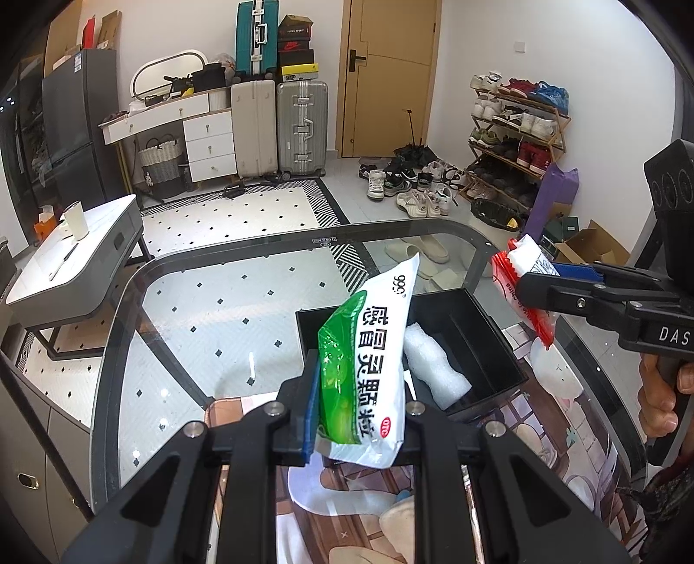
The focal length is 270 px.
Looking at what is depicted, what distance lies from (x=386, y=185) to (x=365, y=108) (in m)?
1.00

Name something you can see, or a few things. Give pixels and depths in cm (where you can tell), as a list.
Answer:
- black box [486, 342]: 22.9 cm
- glass table [182, 312]
- green-and-white sachet [369, 368]: 8.6 cm

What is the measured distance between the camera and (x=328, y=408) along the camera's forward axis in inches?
3.58

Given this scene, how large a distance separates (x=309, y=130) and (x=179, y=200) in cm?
103.4

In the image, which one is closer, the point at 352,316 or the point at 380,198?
the point at 352,316

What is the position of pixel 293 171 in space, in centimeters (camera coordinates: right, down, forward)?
(-37.5, -83.8, 176.0)

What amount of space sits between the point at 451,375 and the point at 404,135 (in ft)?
8.45

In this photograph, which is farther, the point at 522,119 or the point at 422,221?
the point at 522,119

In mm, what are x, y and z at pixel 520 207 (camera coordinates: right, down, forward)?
(1054, -489, 1301)

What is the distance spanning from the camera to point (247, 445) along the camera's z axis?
6.1 cm

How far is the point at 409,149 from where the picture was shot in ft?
7.00

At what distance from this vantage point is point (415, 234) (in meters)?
0.53

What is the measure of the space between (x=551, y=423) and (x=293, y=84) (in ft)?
6.36

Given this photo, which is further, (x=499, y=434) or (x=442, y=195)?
(x=442, y=195)

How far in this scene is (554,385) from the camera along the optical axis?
0.802 ft

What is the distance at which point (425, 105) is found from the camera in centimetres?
203.3

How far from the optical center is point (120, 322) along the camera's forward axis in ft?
0.95

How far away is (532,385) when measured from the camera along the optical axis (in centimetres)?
24.8
